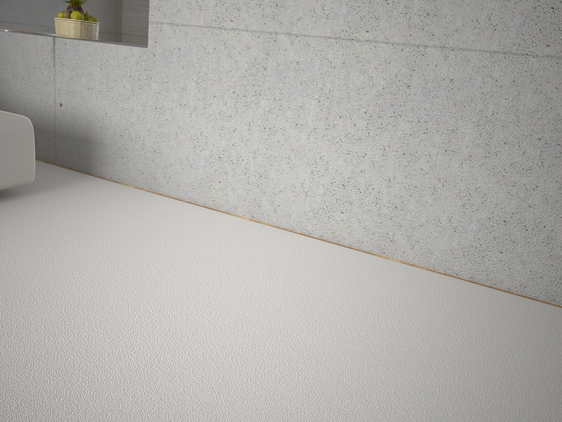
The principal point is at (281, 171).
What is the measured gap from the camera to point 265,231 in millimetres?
3008

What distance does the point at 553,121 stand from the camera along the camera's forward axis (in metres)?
2.30

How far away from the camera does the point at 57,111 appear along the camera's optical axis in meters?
3.87

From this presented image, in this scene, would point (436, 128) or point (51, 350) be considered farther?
point (436, 128)

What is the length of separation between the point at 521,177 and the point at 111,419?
6.80 feet

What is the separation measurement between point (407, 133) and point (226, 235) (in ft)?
3.90

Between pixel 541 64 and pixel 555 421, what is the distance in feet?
5.01

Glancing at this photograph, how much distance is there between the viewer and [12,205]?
3.00 m

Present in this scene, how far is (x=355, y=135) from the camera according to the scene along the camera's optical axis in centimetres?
276

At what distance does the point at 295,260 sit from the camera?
2632 mm

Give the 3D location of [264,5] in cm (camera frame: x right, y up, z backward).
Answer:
(-10, 99, -288)

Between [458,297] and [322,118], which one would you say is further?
[322,118]

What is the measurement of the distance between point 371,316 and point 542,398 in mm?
694

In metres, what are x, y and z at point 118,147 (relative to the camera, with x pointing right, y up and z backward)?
(-1.22, 0.18, -3.63)

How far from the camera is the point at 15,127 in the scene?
2.97 metres

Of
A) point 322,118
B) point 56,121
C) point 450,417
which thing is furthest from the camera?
point 56,121

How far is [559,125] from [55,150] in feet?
11.7

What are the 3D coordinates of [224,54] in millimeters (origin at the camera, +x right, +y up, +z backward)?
(-359, 745, -3066)

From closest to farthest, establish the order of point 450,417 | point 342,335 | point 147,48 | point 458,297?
1. point 450,417
2. point 342,335
3. point 458,297
4. point 147,48

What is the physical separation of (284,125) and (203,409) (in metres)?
1.80

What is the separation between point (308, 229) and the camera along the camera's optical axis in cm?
300

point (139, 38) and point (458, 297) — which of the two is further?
point (139, 38)

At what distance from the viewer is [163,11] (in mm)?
3226
